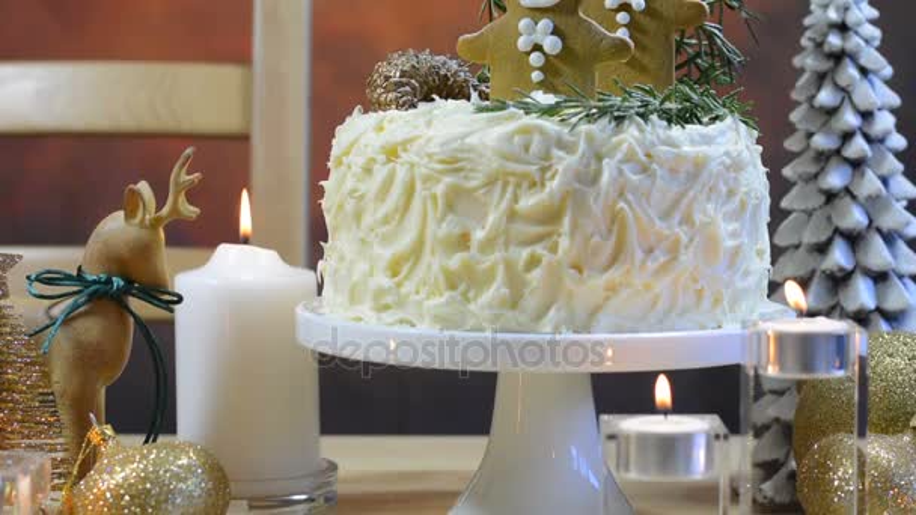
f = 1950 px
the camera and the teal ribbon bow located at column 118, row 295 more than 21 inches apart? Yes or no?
yes
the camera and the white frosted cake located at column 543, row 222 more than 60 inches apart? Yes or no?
no
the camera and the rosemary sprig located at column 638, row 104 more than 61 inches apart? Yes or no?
no
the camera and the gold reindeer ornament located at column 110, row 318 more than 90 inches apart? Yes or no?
no
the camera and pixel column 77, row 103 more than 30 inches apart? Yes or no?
yes
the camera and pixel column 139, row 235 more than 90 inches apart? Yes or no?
no
